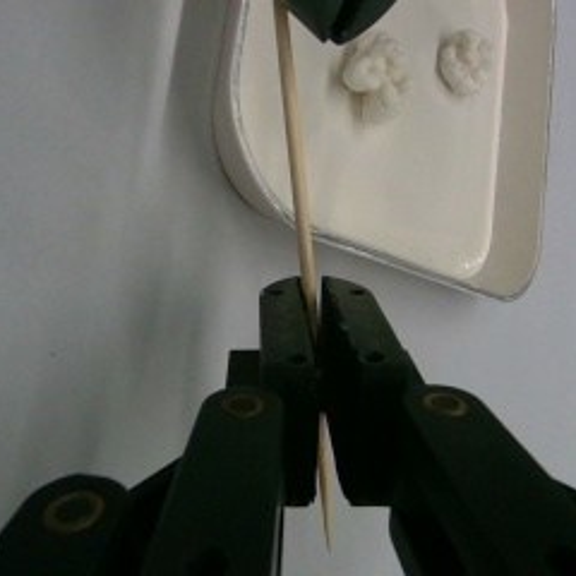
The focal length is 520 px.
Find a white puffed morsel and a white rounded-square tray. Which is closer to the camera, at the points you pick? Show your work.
White puffed morsel: pixel (375, 78), depth ≈ 14.8 cm
White rounded-square tray: pixel (426, 181), depth ≈ 18.2 cm
Depths: 14.8 < 18.2
Closer to the camera: white puffed morsel
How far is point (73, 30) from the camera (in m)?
0.107
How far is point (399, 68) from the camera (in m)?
0.152
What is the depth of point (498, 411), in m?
0.218
